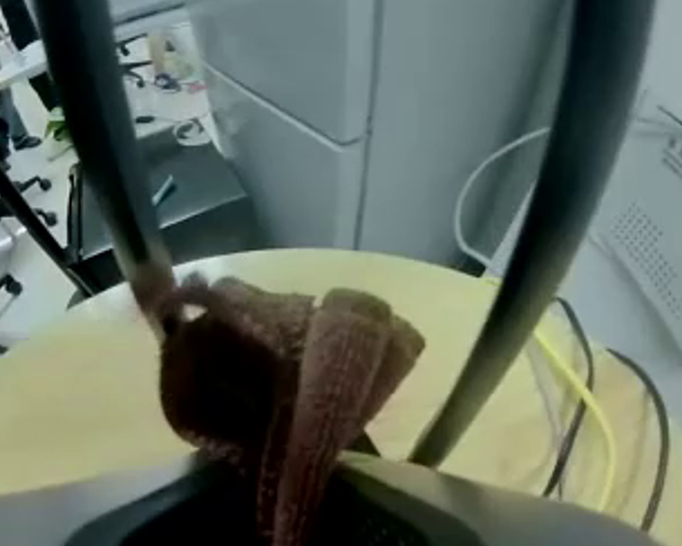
the surface at (490, 224) z distance from camera: 87.6cm
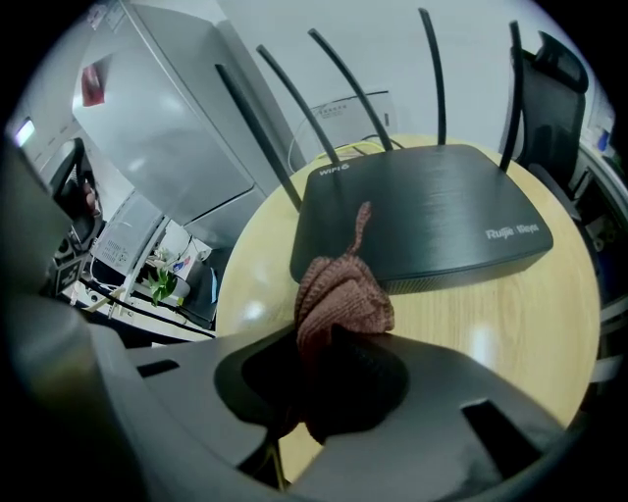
the surface at (340, 190) z distance from camera: 14.8cm
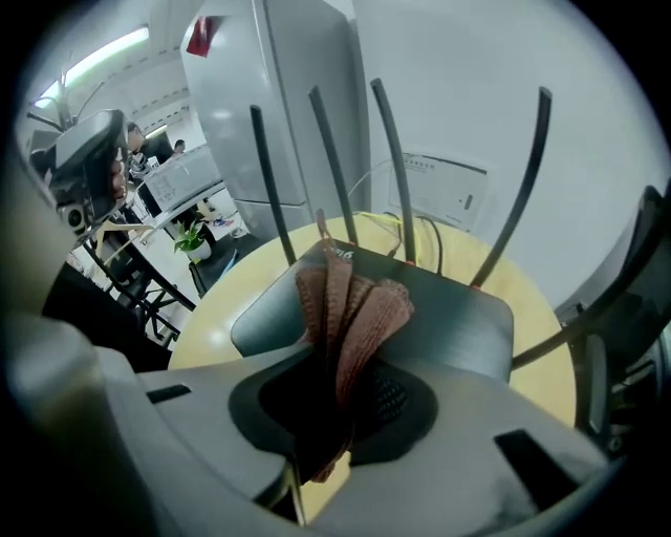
the surface at (446, 222) z distance from camera: 46.5cm
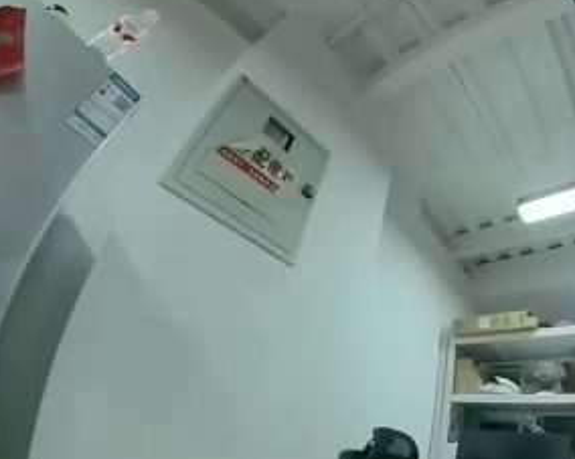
the surface at (138, 203) z distance from camera: 81.3cm
